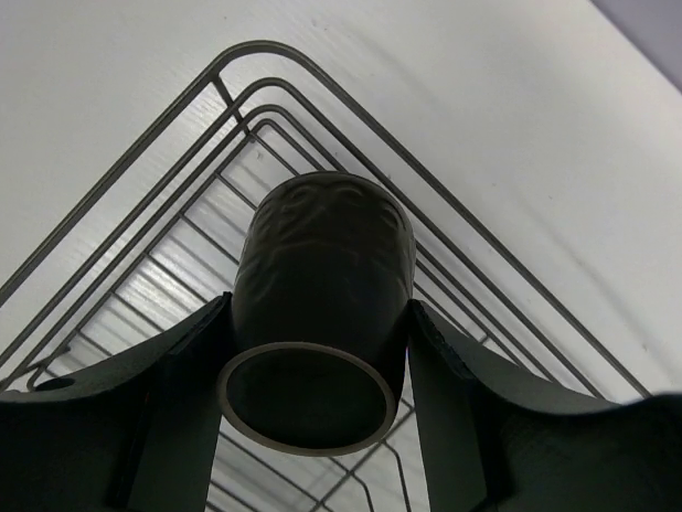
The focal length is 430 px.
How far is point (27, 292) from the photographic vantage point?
258mm

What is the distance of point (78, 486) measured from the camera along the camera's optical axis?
0.064 metres

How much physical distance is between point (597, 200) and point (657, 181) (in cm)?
4.6

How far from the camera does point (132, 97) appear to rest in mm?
244

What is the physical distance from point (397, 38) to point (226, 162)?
4.97 inches

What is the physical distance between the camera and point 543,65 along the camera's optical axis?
271 millimetres

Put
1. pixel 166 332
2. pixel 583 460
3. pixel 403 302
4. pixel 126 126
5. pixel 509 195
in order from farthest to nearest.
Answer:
1. pixel 509 195
2. pixel 126 126
3. pixel 403 302
4. pixel 166 332
5. pixel 583 460

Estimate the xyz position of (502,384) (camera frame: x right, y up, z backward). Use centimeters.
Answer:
(2.9, -2.3, -7.8)

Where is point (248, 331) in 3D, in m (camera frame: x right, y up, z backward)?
(-0.024, -0.020, -0.111)

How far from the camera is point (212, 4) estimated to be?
0.240 meters

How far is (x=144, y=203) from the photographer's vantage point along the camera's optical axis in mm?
187

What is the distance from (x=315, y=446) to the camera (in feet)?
0.431

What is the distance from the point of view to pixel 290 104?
25.5 cm

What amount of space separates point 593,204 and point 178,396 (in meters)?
0.297

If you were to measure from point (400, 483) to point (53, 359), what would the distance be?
25.4 cm

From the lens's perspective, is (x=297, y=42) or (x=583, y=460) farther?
(x=297, y=42)

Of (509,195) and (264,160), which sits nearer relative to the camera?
(264,160)

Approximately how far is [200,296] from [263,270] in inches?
6.50

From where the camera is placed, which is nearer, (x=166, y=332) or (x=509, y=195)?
(x=166, y=332)

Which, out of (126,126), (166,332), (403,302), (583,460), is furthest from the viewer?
(126,126)

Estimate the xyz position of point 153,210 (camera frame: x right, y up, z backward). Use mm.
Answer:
(-112, 27, -258)

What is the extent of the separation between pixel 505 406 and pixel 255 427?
0.281 ft

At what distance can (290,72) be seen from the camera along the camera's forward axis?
9.92 inches
